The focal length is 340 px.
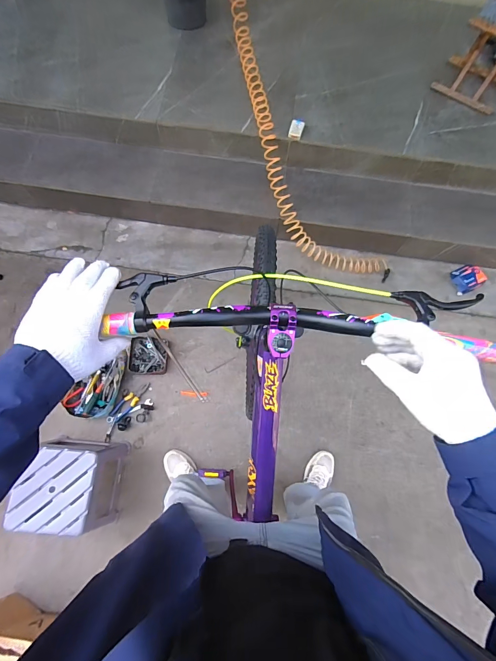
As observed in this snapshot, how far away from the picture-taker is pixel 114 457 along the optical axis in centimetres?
125.5

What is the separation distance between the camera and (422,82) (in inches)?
60.60

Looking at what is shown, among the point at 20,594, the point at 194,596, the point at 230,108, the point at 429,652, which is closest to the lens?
the point at 429,652

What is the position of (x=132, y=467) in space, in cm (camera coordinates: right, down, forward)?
(-44.7, 52.9, 131.2)

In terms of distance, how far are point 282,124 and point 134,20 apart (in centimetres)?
89.5

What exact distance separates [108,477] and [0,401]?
1.010 metres

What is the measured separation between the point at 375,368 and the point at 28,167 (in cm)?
173.2

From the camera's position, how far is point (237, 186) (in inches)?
60.06

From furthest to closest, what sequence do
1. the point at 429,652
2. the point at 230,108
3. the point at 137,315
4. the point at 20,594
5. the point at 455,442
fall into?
the point at 230,108, the point at 20,594, the point at 137,315, the point at 455,442, the point at 429,652

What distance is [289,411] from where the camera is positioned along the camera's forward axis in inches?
55.91

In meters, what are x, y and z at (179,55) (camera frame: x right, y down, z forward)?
(-0.311, -1.240, 1.534)

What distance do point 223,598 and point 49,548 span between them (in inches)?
46.95

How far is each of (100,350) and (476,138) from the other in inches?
72.17

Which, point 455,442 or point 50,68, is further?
point 50,68

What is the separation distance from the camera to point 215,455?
1338 millimetres

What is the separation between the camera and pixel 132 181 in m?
1.532

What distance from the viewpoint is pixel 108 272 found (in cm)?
48.1

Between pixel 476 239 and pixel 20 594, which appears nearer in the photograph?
pixel 20 594

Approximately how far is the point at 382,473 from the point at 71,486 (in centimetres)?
111.8

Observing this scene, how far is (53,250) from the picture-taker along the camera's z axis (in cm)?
155.8

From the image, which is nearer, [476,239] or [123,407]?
[123,407]

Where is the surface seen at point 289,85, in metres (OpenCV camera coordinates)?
(0.188, -1.113, 1.542)

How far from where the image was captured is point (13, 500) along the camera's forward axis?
1.039 meters
